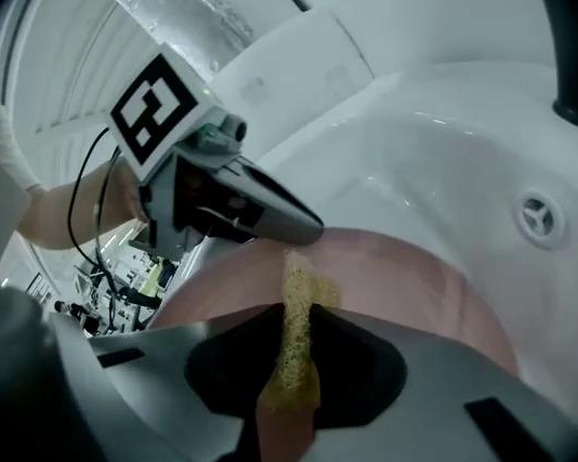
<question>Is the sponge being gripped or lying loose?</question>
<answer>Being gripped</answer>
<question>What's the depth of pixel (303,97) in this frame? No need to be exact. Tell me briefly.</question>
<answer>Maybe 311 millimetres.</answer>
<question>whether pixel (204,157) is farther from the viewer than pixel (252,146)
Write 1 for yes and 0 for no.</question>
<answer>0</answer>
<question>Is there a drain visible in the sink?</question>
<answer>Yes, on the right side</answer>
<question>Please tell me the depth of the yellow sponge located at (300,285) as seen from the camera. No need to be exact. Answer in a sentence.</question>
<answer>I'd say 113 millimetres.</answer>
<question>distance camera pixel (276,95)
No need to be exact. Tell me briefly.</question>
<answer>Depth: 309 millimetres.</answer>
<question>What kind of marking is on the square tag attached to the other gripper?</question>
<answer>A black-and-white blocky marker pattern</answer>
